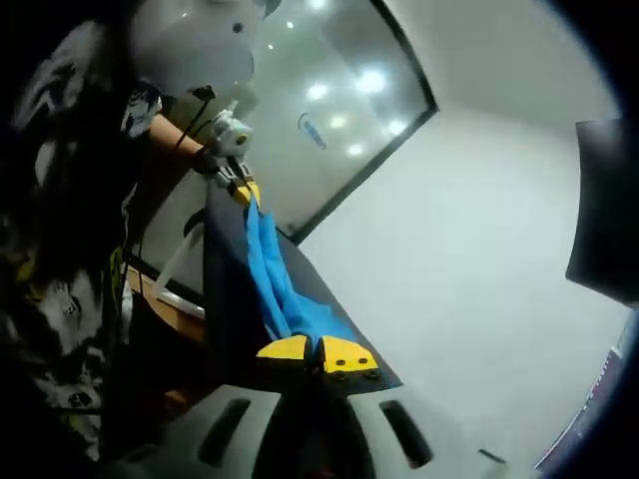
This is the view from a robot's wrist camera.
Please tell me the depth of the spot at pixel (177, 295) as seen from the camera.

Approx. 40.8 inches

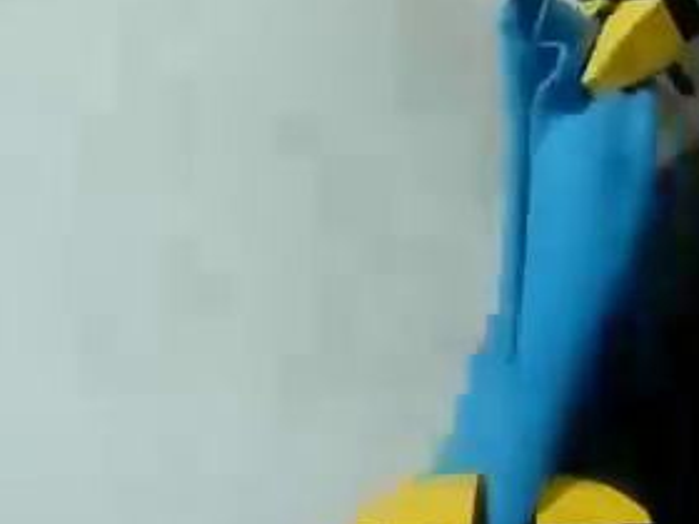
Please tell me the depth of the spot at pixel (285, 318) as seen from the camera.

Approx. 27.5 inches

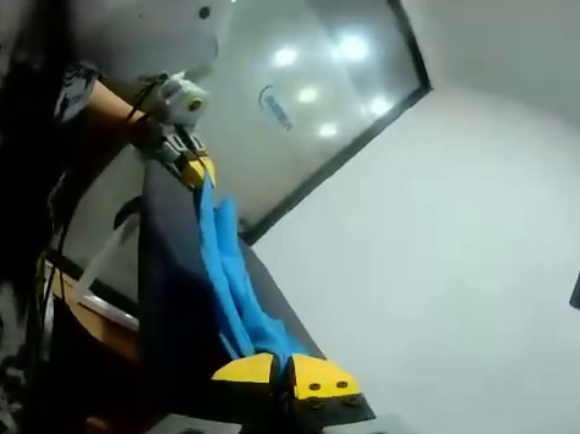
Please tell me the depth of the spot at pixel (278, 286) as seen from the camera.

Approx. 43.5 inches

